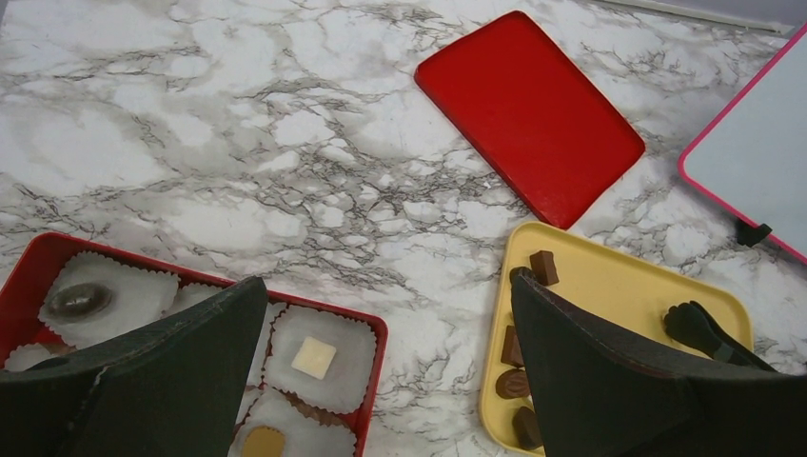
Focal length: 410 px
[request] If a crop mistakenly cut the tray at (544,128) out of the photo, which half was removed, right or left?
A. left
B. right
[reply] B. right
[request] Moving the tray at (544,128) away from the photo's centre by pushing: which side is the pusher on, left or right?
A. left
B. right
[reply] A. left
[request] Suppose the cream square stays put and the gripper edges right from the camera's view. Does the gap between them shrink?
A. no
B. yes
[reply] A. no
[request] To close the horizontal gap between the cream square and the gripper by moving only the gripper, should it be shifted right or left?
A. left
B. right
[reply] A. left
